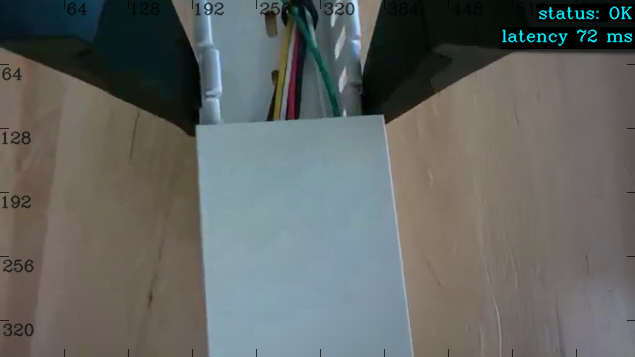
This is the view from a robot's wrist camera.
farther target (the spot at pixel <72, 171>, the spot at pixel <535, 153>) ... The spot at pixel <535, 153>.
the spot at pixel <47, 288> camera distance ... 11.7 centimeters.
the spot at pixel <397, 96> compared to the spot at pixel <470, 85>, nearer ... The spot at pixel <397, 96>.
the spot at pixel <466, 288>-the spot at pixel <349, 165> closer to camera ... The spot at pixel <349, 165>.
